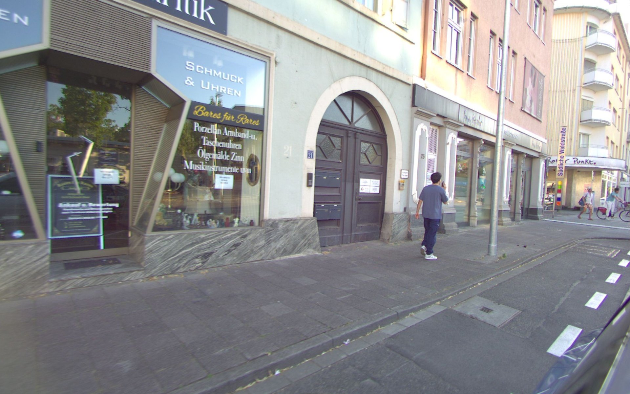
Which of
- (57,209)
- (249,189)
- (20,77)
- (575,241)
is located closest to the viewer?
(20,77)

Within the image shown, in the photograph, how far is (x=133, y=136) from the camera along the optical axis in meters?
4.75

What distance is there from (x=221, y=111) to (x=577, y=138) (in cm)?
3419

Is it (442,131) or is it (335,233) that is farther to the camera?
(442,131)

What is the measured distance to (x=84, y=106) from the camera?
28.1 ft

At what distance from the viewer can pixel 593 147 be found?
27.3 meters

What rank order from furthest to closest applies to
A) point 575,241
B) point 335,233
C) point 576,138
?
1. point 576,138
2. point 575,241
3. point 335,233

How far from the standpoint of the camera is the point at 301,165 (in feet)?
19.5

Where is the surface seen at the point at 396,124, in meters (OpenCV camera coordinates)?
(2.06, -1.58, 7.82)

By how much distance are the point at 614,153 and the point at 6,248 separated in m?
43.2

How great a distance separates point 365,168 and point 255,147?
113 inches

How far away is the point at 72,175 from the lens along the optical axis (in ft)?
15.5

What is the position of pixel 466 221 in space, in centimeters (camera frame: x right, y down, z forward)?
(536, 94, 1125)

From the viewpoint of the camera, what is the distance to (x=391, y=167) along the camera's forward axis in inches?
316

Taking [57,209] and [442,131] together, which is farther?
[442,131]

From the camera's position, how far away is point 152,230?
4.60 m

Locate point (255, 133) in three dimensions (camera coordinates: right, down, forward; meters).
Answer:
(-0.97, -1.00, 5.70)

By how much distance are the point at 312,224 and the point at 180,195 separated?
237 cm

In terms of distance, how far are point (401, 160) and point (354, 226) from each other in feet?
6.86

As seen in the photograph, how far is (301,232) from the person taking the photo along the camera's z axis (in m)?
5.90

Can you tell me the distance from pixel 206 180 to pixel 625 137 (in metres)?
48.9

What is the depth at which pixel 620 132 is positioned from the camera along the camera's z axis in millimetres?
33958

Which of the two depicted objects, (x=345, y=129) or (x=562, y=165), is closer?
(x=345, y=129)
